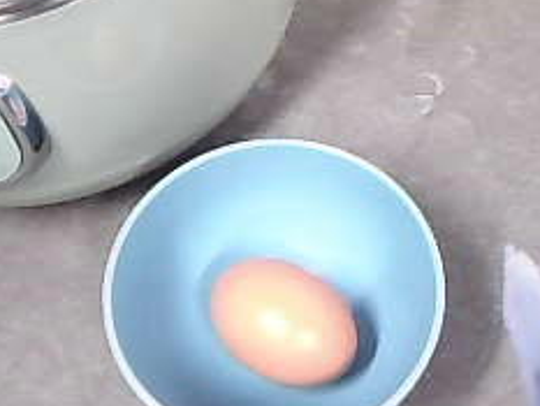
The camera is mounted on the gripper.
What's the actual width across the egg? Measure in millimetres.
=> 58 millimetres
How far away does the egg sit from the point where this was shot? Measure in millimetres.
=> 378 millimetres
